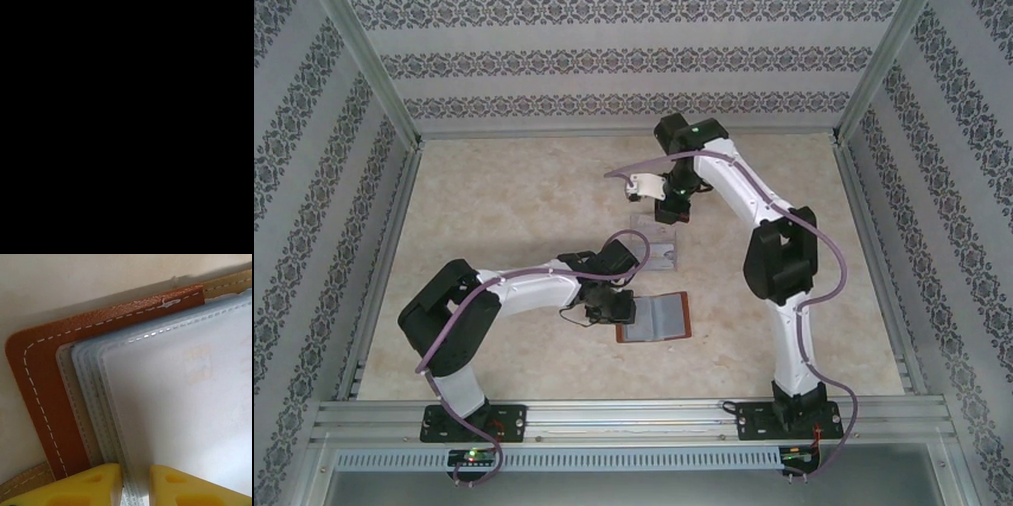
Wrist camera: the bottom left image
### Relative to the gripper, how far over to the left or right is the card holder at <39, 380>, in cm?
2.5 left

